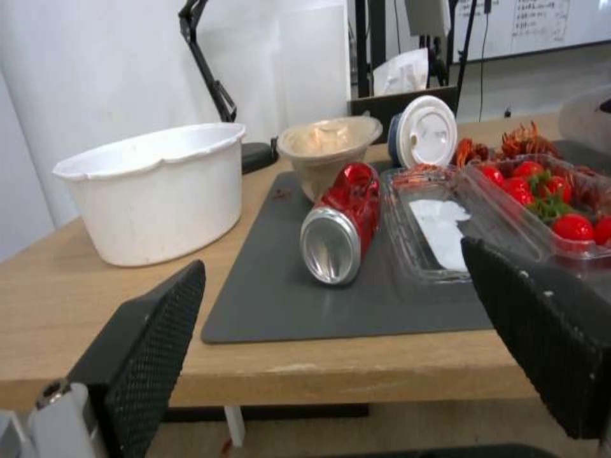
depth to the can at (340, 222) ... 253 mm
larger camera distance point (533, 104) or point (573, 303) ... Point (533, 104)
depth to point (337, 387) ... 208 mm
